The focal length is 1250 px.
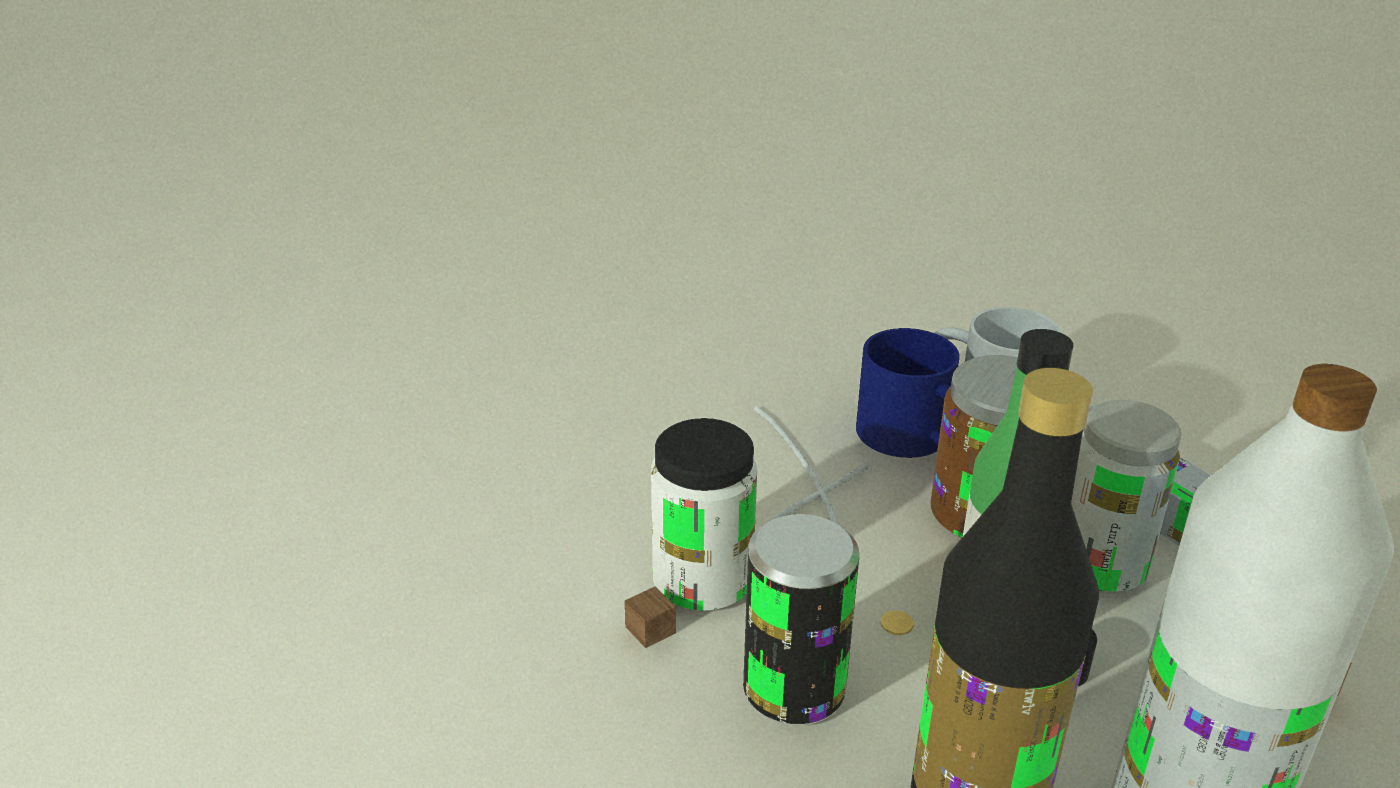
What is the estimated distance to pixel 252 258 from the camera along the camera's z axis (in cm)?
131.1

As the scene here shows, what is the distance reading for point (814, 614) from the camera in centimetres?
72.7

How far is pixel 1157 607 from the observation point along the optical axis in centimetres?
87.5

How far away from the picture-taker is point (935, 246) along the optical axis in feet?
4.417

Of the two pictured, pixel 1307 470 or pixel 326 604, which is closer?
pixel 1307 470

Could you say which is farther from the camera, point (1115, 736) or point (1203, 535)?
point (1115, 736)

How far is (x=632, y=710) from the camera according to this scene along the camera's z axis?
792 mm

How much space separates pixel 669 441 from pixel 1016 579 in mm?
302

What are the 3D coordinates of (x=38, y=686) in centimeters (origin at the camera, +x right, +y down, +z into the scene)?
(-42.6, 18.9, 80.5)

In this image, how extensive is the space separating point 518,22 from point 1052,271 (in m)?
1.078

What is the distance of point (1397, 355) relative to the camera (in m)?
1.163

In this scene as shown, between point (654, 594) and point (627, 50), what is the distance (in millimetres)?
1242

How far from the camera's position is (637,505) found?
0.967 meters

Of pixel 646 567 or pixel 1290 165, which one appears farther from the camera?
pixel 1290 165

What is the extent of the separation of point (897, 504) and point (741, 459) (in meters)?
0.206

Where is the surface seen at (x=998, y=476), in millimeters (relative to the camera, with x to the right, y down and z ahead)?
(181, 50, 758)

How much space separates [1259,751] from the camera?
0.608m
